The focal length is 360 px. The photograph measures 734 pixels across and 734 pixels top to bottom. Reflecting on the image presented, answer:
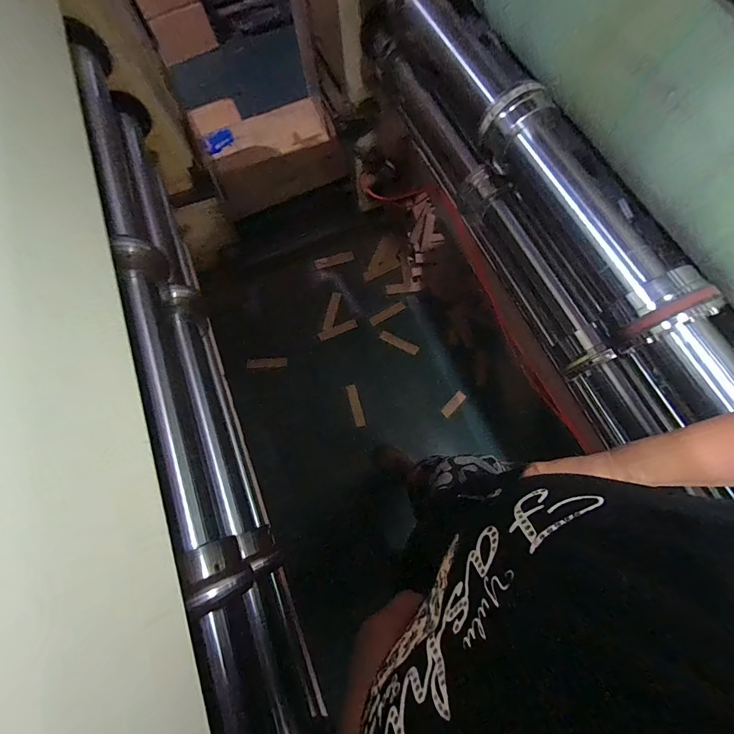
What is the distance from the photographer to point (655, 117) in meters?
0.519

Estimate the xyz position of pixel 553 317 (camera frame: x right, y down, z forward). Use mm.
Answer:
(367, -97, 707)

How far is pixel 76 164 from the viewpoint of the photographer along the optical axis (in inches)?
13.85

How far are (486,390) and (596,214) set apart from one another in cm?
92.7

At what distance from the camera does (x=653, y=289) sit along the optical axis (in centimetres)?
49.9

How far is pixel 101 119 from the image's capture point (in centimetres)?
68.4

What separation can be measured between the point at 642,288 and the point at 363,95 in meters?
0.970

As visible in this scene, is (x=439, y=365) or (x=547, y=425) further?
(x=439, y=365)

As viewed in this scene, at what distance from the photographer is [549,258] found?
69.0 centimetres

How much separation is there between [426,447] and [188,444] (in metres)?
1.015

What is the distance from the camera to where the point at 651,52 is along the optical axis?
51.0 cm

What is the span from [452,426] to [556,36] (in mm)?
1101

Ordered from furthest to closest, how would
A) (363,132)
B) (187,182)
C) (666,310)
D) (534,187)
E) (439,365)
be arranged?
1. (439,365)
2. (363,132)
3. (187,182)
4. (534,187)
5. (666,310)

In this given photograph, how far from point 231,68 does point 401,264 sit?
5.982 ft

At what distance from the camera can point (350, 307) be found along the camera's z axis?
1516 millimetres

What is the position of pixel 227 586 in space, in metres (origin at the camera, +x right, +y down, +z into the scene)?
(-0.167, 0.262, 0.431)

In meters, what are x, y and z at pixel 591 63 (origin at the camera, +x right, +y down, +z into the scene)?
(0.375, -0.507, 0.600)

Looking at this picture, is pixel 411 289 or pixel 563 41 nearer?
pixel 563 41

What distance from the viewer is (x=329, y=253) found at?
1518mm

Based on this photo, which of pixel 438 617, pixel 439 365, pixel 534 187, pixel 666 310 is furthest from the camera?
pixel 439 365

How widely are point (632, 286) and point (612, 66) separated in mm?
364

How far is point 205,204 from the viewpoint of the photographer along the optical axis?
1.193m

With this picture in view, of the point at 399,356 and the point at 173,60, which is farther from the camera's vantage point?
the point at 173,60
